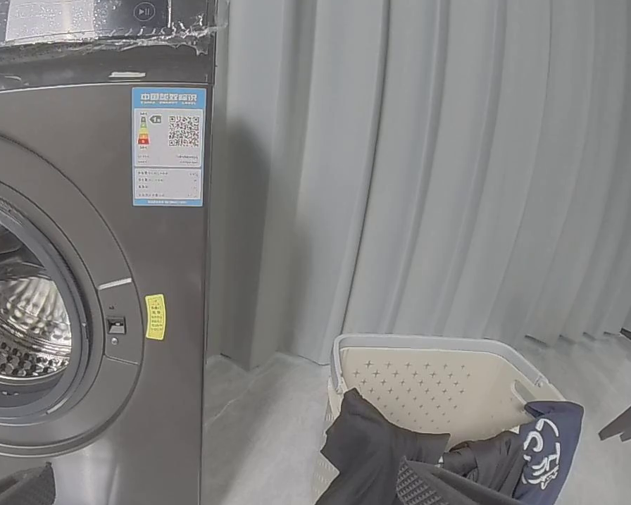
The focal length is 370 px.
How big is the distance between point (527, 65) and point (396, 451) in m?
1.17

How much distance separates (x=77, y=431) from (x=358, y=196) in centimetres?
82.1

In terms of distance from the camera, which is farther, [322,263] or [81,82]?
[322,263]

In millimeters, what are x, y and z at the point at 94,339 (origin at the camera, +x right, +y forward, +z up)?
(-247, 353, -97)

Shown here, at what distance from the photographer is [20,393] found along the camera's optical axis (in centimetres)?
38.8

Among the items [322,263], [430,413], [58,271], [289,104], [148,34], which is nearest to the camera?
[148,34]

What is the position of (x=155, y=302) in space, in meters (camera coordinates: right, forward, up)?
(-0.165, 0.352, -0.051)

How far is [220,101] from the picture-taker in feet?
2.80

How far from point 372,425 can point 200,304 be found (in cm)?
25.9

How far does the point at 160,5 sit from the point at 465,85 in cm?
97.2

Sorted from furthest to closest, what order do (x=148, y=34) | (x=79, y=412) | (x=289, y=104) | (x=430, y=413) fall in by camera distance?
(x=289, y=104)
(x=430, y=413)
(x=79, y=412)
(x=148, y=34)

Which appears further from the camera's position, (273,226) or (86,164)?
(273,226)

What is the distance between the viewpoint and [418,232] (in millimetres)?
1163

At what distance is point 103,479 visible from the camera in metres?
0.41

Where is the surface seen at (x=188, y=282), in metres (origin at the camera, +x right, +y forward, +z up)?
(-0.129, 0.357, -0.030)

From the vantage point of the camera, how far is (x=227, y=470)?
0.70 meters

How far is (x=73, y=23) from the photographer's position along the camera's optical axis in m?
0.24

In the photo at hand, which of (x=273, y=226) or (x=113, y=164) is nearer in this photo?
(x=113, y=164)

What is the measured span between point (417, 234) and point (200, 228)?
0.93 m

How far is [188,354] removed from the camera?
384 mm

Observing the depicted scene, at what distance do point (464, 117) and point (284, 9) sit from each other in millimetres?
586

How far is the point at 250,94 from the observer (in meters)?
0.85

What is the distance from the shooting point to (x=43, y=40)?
237 millimetres
